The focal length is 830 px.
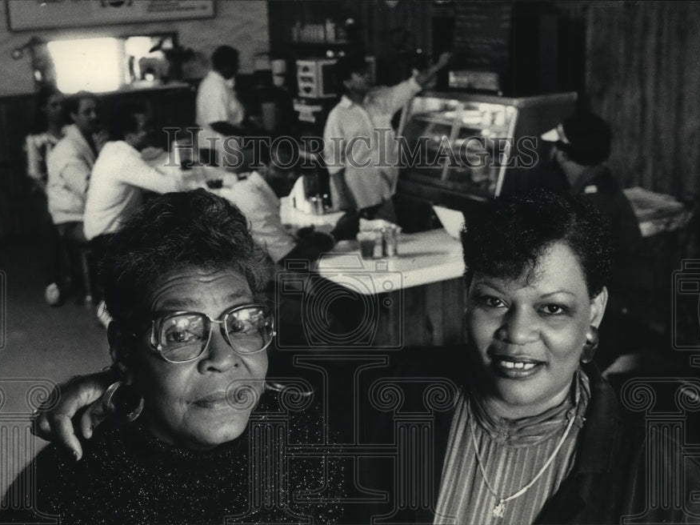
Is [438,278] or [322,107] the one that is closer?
[438,278]

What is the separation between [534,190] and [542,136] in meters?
3.39

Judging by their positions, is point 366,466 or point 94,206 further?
point 94,206

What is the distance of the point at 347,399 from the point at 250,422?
51 cm

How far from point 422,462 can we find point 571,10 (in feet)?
13.8

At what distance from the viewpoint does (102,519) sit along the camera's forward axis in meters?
1.69

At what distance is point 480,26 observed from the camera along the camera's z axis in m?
5.55

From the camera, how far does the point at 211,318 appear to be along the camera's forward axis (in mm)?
1682

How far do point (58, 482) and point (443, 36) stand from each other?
548 cm

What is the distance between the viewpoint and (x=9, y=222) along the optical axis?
303 inches

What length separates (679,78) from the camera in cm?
490

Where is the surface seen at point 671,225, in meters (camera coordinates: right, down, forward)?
(1.81, -0.21, 4.67)

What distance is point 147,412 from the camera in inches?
67.3

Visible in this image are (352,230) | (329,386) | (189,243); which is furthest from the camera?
(352,230)

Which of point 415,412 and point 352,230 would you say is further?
point 352,230

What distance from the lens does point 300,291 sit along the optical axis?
4.16m

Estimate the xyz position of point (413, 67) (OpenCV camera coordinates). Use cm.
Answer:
(50, -154, 654)

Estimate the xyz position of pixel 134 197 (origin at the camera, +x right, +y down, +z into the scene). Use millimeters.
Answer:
(-1352, -409, 5169)

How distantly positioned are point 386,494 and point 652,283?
253 centimetres

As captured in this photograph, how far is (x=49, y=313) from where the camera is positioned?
238 inches

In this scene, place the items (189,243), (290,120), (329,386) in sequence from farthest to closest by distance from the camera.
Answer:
(290,120)
(329,386)
(189,243)

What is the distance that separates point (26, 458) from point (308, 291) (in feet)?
5.02

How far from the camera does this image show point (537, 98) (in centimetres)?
520
